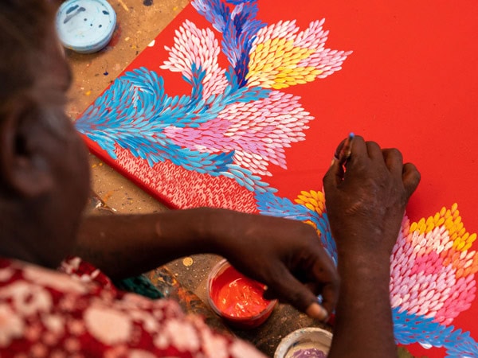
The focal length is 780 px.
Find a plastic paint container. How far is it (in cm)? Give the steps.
Location: (237, 297)
Endpoints: (210, 272), (264, 321)
Size in pixels = √((264 − 210)² + (321 − 272)²) = 73 px
Actual size ≈ 8.0 cm
Depth = focal length × actual size / size in pixels = 780 × 8.0 / 73 = 85.5 cm
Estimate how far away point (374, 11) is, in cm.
97.8
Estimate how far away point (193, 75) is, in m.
1.00
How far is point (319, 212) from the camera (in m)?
0.88
